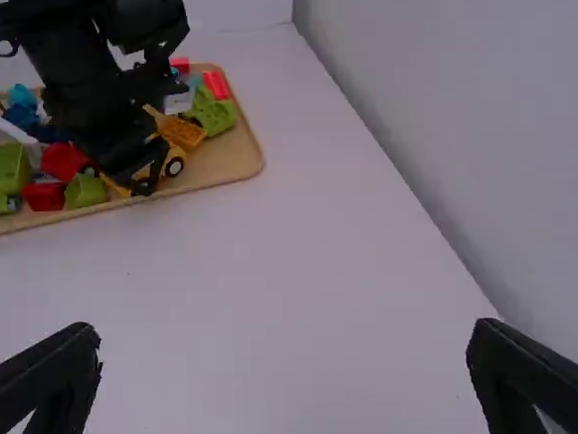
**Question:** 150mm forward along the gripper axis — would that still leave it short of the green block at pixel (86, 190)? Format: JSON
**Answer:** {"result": true}

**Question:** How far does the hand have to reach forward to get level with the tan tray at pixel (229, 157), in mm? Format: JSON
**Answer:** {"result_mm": 420}

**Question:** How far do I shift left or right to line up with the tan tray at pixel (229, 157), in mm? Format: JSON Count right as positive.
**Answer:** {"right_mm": -74}

